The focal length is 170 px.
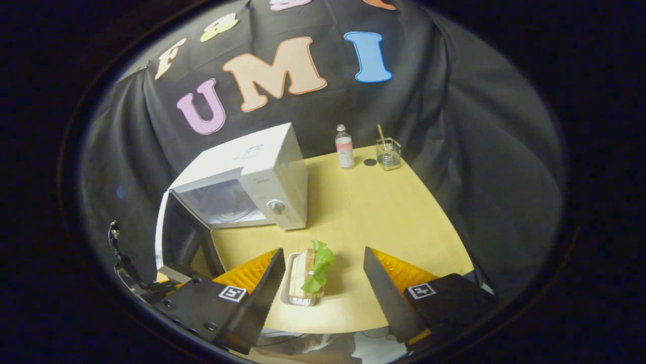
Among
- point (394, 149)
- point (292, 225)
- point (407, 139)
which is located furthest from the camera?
point (407, 139)

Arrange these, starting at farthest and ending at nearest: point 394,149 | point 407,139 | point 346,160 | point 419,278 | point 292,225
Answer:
1. point 407,139
2. point 346,160
3. point 394,149
4. point 292,225
5. point 419,278

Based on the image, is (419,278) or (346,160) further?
(346,160)

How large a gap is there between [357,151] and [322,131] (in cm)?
19.9

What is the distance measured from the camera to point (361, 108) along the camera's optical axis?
23.61 inches

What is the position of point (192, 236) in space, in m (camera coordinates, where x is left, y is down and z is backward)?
(0.447, 0.192, -0.396)

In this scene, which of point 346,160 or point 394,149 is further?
point 346,160

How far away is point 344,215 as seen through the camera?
473 millimetres

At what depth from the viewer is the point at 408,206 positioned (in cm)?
43.7

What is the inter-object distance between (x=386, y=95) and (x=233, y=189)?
774 millimetres

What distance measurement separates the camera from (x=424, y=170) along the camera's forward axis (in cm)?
82.3

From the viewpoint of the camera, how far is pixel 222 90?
466 mm

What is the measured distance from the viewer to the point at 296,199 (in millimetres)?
418

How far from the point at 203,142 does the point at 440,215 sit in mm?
1050

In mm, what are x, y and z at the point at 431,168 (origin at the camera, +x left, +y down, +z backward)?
(-639, -122, -793)

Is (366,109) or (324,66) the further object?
(366,109)

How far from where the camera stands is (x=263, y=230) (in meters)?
0.484

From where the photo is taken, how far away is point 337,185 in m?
0.581

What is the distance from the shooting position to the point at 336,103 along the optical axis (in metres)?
0.581

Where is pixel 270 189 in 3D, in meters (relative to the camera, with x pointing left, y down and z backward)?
(0.116, 0.006, -0.345)

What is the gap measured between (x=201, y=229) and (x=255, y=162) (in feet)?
1.307

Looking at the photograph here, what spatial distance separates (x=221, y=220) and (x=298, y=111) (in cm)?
56.0

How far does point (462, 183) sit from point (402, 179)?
491 mm
